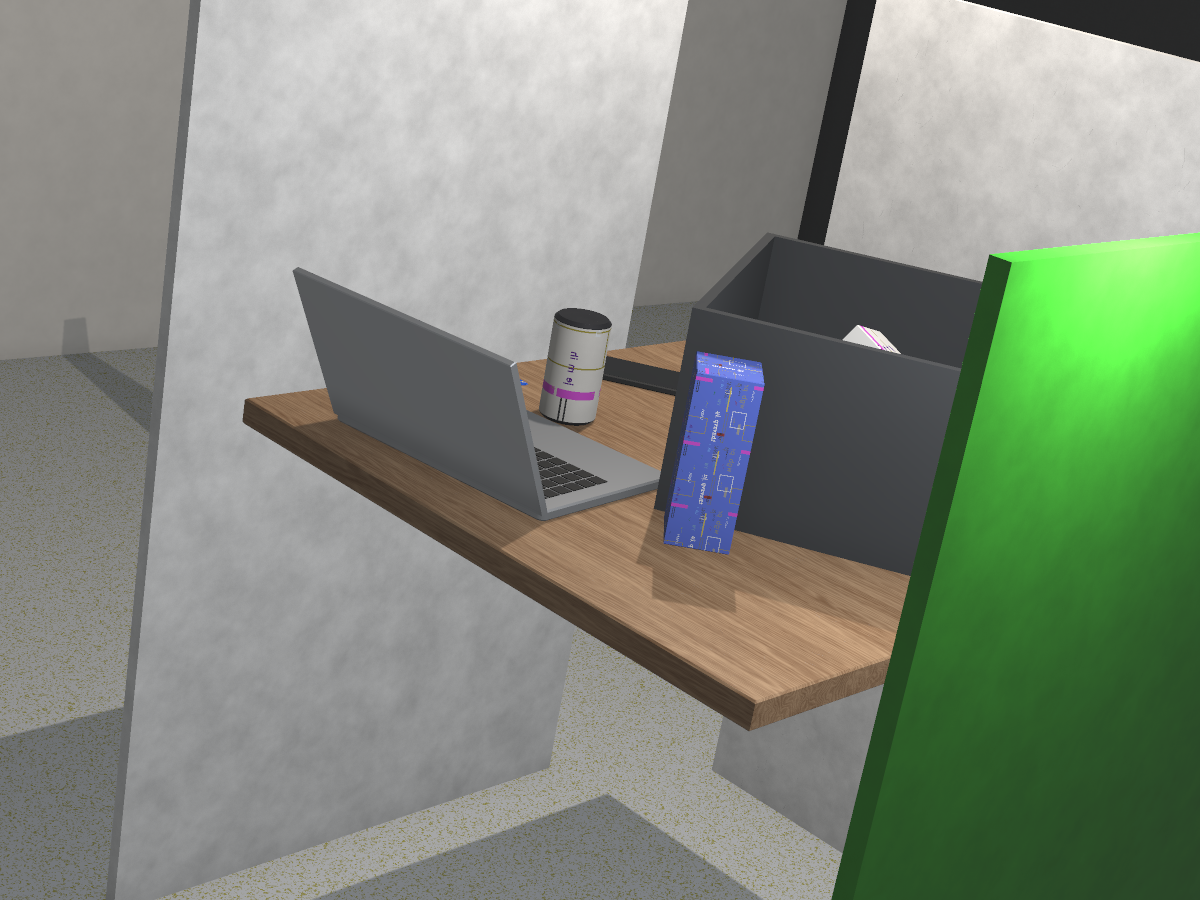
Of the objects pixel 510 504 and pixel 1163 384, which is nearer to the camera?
pixel 1163 384

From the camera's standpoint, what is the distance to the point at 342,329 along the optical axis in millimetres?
1973

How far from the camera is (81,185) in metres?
4.209

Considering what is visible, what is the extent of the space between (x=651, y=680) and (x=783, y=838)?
1.617 feet

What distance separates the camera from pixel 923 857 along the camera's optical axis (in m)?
1.634

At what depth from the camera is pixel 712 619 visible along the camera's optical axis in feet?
5.826

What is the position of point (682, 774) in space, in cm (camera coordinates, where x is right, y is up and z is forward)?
(12.9, -50.7, 302.8)

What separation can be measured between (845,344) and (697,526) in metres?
0.231

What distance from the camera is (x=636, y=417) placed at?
2272 mm

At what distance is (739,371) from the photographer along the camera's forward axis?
6.194 feet

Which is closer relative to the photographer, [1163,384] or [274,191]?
[1163,384]

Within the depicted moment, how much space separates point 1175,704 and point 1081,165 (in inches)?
32.61

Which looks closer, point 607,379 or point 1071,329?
point 1071,329

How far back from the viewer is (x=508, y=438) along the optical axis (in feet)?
6.153

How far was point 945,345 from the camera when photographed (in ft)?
7.453

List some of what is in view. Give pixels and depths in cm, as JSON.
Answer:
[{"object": "laptop", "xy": [456, 408], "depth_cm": 191.0}]

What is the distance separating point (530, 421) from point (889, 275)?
0.463 metres

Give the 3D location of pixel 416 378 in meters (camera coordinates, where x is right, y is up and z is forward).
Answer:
(-0.183, 0.071, 1.929)
